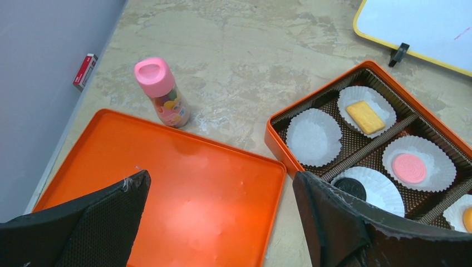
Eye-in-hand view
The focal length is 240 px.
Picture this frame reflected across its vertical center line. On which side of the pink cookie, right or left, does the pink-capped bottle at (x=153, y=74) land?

right

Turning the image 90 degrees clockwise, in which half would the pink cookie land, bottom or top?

bottom

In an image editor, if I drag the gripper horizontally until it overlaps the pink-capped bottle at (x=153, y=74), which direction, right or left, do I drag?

left

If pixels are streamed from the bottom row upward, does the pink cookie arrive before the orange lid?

no

